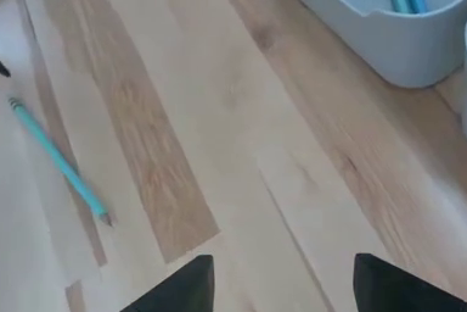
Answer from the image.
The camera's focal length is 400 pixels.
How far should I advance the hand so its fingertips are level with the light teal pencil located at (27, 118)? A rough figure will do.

0.27 m.

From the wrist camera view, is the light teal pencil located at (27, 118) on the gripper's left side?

Yep.

